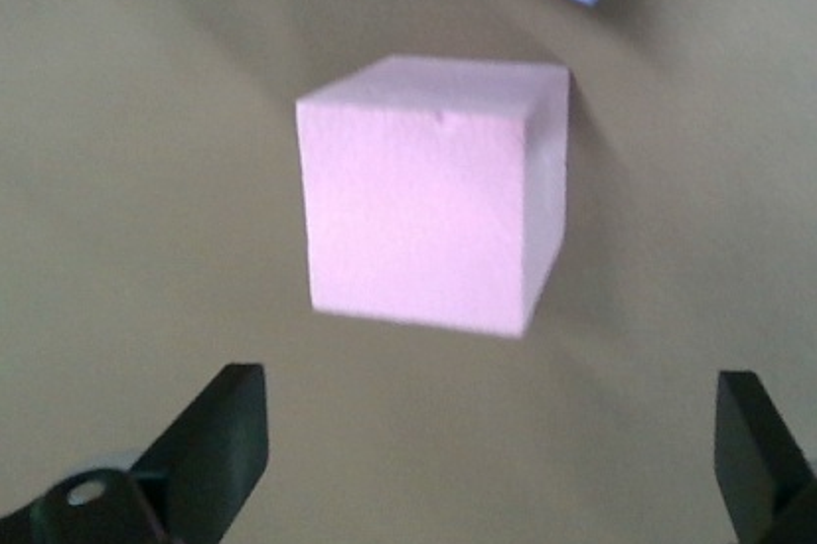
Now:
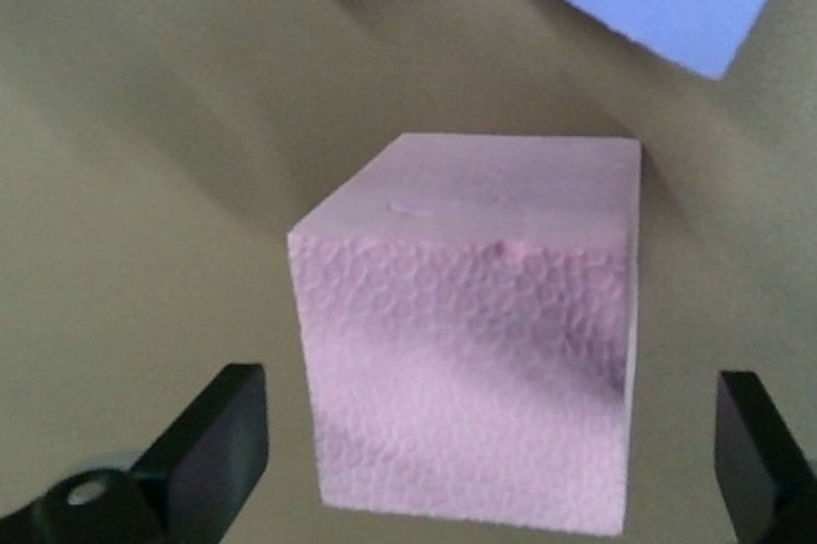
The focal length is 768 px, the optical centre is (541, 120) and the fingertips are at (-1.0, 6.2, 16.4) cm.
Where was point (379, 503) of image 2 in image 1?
[352, 306]
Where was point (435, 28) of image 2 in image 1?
out of view
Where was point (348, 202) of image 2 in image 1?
[341, 87]
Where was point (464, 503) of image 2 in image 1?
[412, 306]
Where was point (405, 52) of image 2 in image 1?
out of view
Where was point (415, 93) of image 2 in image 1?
[403, 26]
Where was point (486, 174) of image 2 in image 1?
[445, 80]
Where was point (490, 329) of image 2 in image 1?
[433, 176]
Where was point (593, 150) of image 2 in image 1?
[531, 72]
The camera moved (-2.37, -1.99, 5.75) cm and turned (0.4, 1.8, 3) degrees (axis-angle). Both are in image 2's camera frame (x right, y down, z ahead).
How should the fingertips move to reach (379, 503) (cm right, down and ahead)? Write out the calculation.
Same point in image 1: (352, 306)
Lens distortion: small
Corrected for the turn = (352, 306) rotated by (-0.4, -1.8, -3) degrees = (336, 324)
Disparity in y = 324 − 503 = -179 px
Pixels from centre = 324 − 120 = 204 px
Depth = (focal length × move down − pixels from centre × move ahead) ÷ disparity = (768 × (-1.99) − 204 × 5.75) ÷ (-179) = (-1528.32 − 1173) ÷ (-179) = -2701.32 ÷ (-179) = 15.1 cm
Right of the camera = (x − centre x) × depth ÷ focal length = (379 − 541) × 15.1 ÷ 768 = -3.2 cm
Down from the camera = (y − centre y) × depth ÷ focal length = (503 − 120) × 15.1 ÷ 768 = 7.5 cm
From the fingertips = (right, down, depth) − fingertips = (-3.2, 7.5, 15.1) − (-1.0, 6.2, 16.4) = (-2.2, 1.3, -1.3) cm
Would closing now pinch that exact spot? maybe
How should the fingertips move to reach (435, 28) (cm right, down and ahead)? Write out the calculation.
Same point in image 1: out of view, so can't triangulate
Depth by eye ≈ 18.4 cm
Right of the camera = (x − centre x) × depth ÷ focal length = (435 − 541) × 18.4 ÷ 768 = -2.5 cm
Down from the camera = (y − centre y) × depth ÷ focal length = (28 − 120) × 18.4 ÷ 768 = -2.2 cm
From the fingertips = (right, down, depth) − fingertips = (-2.5, -2.2, 18.4) − (-1.0, 6.2, 16.4) = (-1.5, -8.4, 2.0) cm
Would closing now pinch that exact spot? no
